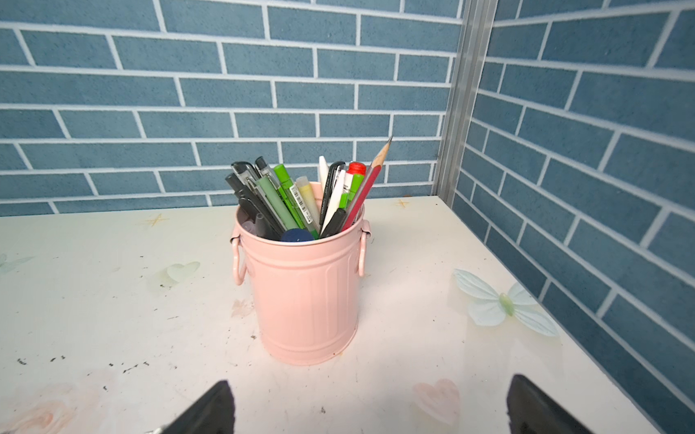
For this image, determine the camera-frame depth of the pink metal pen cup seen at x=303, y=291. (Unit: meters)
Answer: Its depth is about 0.194 meters.
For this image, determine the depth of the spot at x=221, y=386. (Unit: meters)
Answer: Its depth is about 0.089 meters.
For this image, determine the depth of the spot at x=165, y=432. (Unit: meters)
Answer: Its depth is about 0.071 meters.
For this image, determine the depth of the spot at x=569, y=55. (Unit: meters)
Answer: Its depth is about 0.292 meters.
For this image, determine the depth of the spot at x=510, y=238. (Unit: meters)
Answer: Its depth is about 0.387 meters.
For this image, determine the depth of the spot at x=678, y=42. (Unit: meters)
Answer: Its depth is about 0.204 meters.
